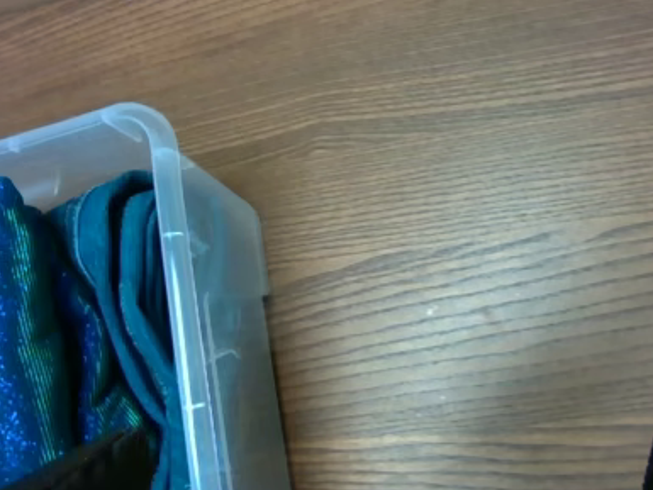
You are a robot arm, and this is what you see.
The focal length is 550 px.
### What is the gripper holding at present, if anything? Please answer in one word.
Nothing

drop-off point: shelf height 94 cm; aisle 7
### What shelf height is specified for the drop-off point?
The specified shelf height is 94 cm.

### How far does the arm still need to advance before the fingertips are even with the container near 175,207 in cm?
17.7

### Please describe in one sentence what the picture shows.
The picture shows a clear plastic bin containing blue and teal fabric, some of it shiny, resting on a brown wood-grain surface.

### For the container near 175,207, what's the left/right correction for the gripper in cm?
left 10.9

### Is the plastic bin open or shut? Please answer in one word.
Open

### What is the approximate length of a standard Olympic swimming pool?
Approximately 50 metres

